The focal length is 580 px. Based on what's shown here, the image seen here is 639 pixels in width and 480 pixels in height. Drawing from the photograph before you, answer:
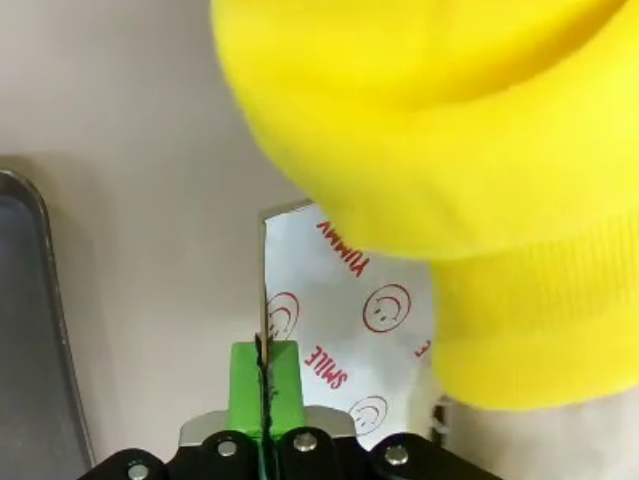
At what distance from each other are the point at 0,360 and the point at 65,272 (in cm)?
8.5

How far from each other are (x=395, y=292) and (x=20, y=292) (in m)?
0.276

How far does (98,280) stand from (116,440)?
0.405ft

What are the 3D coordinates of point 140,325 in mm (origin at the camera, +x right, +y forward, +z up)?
(-115, 361, -56)

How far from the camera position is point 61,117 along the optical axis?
0.320 meters

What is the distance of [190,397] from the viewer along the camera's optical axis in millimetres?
380

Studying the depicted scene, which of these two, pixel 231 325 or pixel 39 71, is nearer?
pixel 39 71

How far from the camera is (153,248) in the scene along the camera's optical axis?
0.349 meters

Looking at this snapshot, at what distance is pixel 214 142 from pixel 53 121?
10.0 cm

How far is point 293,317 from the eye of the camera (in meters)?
0.164

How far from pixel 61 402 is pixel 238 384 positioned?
0.299 meters

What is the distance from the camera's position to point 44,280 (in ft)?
1.121

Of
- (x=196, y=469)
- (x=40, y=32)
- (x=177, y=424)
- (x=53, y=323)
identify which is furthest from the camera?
(x=177, y=424)

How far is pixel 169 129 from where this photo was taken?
33.2 centimetres

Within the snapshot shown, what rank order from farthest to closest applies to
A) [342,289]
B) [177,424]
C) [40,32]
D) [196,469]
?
[177,424], [40,32], [342,289], [196,469]

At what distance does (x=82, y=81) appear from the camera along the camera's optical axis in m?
0.316

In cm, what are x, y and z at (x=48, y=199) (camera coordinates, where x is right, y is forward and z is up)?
(-16.7, 33.2, 2.3)

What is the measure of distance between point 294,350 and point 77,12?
27.0 cm

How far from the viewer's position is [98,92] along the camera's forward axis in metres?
0.320

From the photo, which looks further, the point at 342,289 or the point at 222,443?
the point at 342,289

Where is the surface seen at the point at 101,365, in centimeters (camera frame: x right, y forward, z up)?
(-14.4, 36.5, -8.6)

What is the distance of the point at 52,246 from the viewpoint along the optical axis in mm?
331

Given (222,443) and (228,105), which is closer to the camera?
(222,443)
